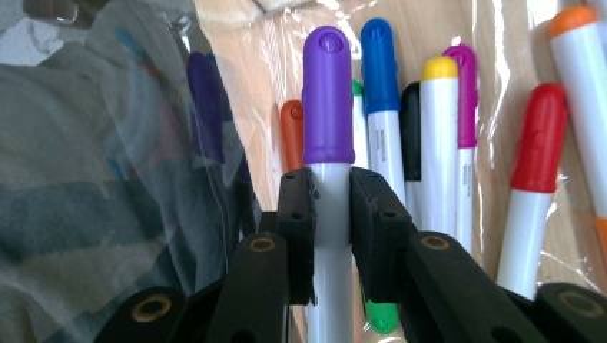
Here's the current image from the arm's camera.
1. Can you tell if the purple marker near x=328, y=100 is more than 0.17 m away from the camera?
no
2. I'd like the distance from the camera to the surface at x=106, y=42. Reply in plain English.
Maybe 0.27 m.
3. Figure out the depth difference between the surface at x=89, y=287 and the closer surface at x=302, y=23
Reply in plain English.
The surface at x=89, y=287 sits 0.03 m further back.
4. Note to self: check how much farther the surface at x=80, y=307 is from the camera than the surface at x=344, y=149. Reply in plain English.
0.09 m.
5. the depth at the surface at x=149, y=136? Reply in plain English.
Somewhere near 0.23 m.
